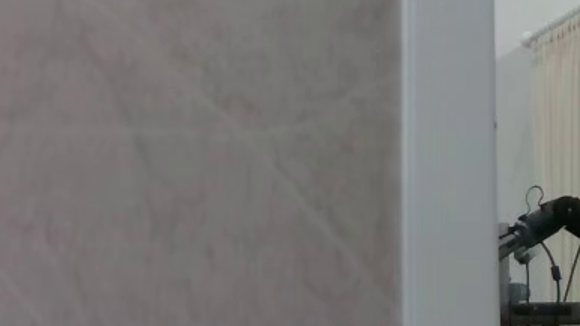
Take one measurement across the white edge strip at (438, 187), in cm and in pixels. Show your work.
Actual span ≈ 5.8 cm
Endpoints: (402, 188), (495, 187)
Span in the image = √((495 − 402)² + (188 − 187)²) = 93 px
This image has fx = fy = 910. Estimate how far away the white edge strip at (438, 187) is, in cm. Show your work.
Distance = focal length × actual span / span in the image = 910 × 5.8 / 93 = 56.8 cm
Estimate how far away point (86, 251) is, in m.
0.491
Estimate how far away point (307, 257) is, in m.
0.514
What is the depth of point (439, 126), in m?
0.539
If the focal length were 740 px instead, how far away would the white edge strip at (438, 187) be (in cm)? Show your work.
Distance = focal length × actual span / span in the image = 740 × 5.8 / 93 = 46.2 cm
